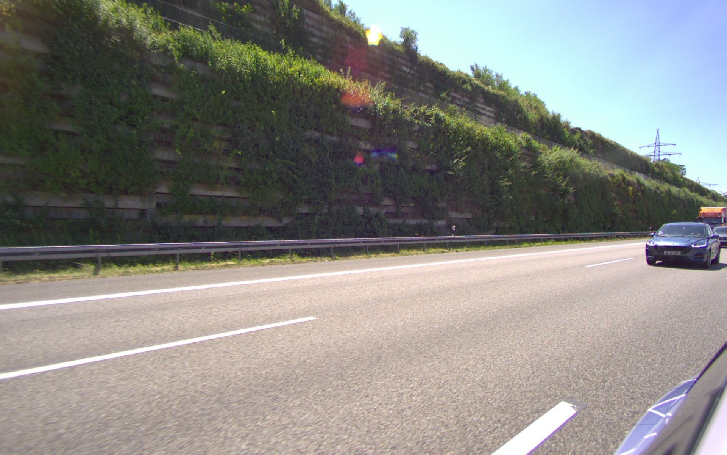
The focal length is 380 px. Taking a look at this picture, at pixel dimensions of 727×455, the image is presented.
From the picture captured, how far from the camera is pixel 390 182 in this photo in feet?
71.0

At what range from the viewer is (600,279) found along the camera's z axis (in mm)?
9968

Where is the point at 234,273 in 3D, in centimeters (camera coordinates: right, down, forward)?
(-352, 137, 1068)

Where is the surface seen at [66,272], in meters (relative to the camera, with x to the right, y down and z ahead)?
(-7.56, 1.23, 9.73)

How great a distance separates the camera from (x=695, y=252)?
1335 cm

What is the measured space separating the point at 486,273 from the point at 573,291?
10.1 ft

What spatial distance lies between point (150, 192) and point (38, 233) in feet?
11.5

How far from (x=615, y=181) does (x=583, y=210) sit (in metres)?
14.4

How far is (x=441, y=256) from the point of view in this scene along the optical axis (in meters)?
16.7

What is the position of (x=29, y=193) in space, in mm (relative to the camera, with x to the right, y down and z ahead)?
(-10252, -902, 11697)

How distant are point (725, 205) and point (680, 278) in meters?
55.4

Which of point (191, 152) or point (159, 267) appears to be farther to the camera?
point (191, 152)

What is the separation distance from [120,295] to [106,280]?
1.96m

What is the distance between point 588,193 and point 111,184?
4575cm

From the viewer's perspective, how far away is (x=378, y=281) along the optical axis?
366 inches

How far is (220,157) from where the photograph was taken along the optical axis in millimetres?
15817

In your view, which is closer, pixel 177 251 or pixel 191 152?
pixel 177 251

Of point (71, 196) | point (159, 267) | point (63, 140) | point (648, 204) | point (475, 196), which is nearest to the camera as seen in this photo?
point (159, 267)

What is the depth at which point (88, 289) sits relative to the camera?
7976mm

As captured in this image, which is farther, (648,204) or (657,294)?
(648,204)

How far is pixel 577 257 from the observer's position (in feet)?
54.2

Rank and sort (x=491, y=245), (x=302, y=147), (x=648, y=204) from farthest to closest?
(x=648, y=204)
(x=491, y=245)
(x=302, y=147)

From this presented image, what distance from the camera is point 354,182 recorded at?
19.9 meters
